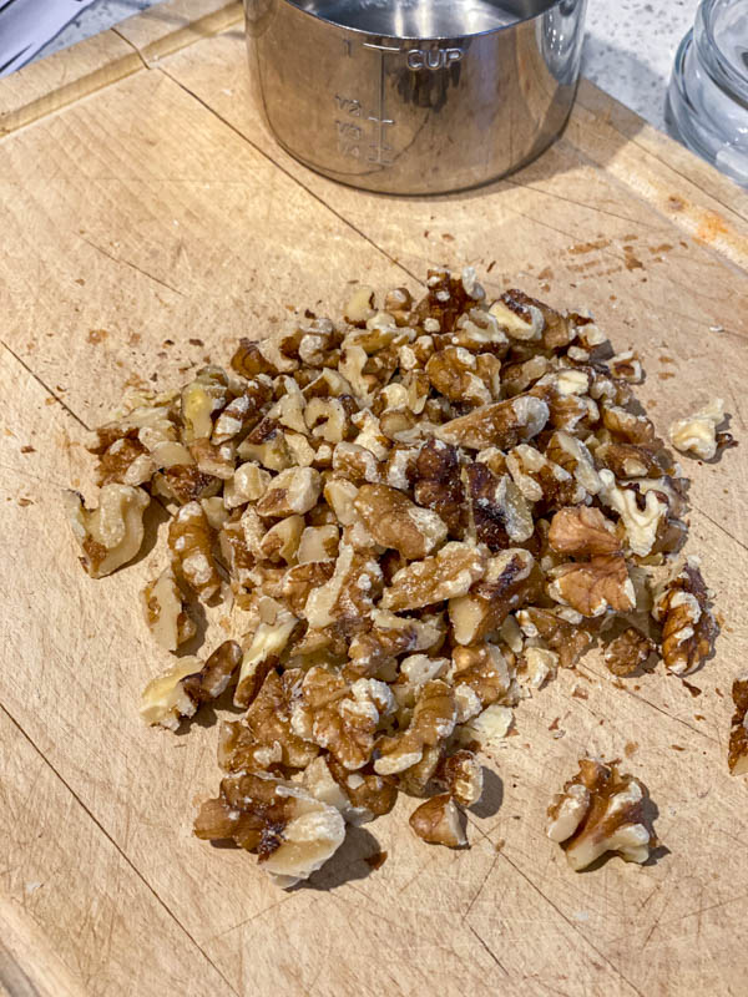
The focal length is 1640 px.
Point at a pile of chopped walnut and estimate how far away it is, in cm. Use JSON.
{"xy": [397, 552], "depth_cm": 33.7}
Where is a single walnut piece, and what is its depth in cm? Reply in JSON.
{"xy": [273, 825], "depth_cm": 31.0}
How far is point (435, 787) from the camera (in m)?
0.324
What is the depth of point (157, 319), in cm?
38.7
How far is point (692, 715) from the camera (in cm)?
33.6
